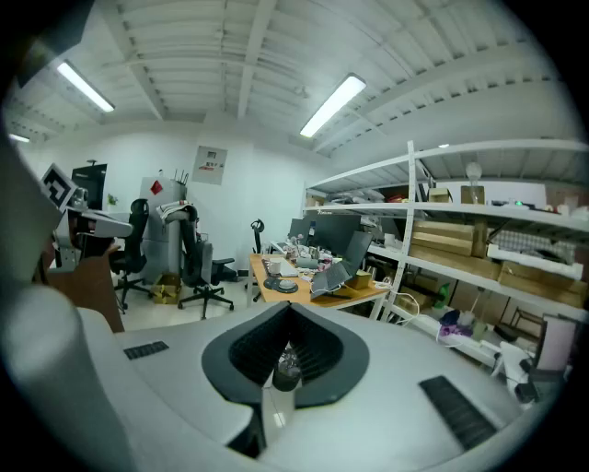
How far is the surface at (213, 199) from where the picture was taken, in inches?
76.9 in
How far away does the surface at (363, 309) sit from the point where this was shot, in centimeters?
134.3 cm
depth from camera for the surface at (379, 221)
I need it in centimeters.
309.7 cm
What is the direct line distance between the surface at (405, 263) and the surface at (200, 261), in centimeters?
181.4 cm
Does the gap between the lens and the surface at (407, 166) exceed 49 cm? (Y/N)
Y
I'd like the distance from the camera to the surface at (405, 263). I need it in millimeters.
909 mm
